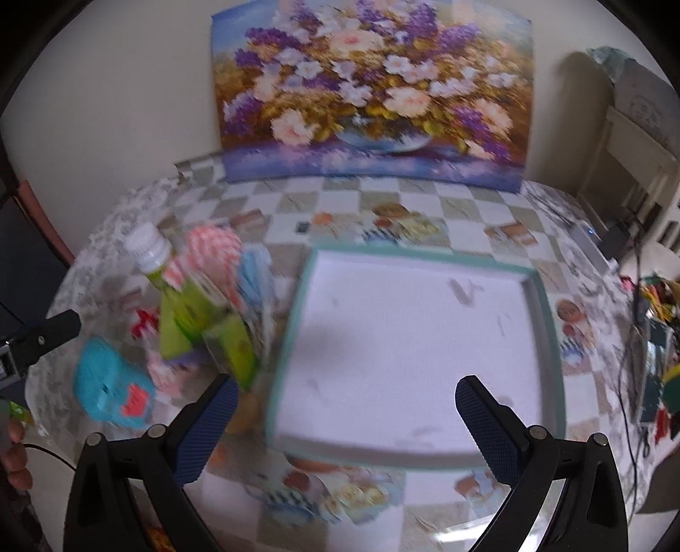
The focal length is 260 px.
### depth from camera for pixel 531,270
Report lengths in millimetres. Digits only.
280

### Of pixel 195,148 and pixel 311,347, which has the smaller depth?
pixel 311,347

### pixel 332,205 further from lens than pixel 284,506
Yes.

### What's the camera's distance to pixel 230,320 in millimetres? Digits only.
225

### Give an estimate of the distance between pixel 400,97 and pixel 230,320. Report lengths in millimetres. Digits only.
427

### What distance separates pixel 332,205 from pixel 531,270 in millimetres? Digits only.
312

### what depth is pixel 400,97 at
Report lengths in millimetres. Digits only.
336

